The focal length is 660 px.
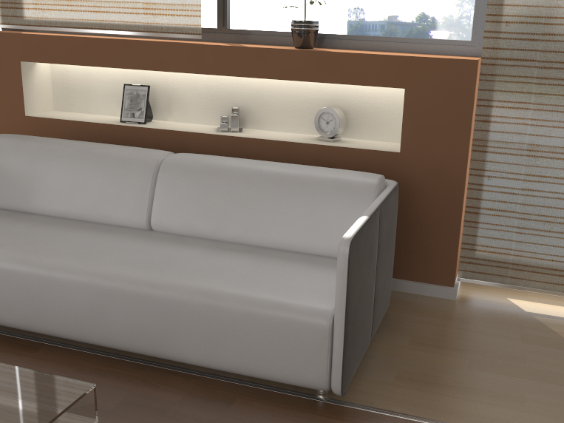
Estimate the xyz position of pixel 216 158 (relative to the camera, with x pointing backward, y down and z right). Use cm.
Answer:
(-310, -25, -30)

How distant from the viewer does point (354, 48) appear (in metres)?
3.49

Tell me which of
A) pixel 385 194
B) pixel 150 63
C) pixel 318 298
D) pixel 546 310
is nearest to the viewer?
pixel 318 298

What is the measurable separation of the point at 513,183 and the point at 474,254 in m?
0.42

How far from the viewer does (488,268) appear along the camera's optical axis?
130 inches

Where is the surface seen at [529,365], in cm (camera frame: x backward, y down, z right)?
(-269, 64, 104)

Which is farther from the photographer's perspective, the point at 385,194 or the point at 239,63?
the point at 239,63

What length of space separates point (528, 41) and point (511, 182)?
0.67 m

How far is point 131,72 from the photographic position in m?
3.93

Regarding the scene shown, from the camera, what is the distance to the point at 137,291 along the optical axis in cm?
252

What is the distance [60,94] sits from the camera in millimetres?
4142

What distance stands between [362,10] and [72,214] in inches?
71.4

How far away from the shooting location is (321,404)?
7.89 ft

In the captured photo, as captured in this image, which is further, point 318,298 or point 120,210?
point 120,210

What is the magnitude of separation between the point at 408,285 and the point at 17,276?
6.08 feet

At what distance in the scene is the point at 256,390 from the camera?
2.49 meters

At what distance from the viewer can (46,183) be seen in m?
3.28

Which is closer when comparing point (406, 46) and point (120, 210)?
point (120, 210)

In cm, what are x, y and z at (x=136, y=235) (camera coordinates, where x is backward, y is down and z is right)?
(-304, 11, -66)

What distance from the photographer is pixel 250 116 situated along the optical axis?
3.73 m

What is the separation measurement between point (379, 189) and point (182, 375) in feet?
3.65

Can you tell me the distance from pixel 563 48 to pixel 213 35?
6.16 ft

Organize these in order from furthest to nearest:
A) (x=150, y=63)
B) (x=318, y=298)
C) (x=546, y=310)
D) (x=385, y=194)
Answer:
(x=150, y=63) → (x=546, y=310) → (x=385, y=194) → (x=318, y=298)
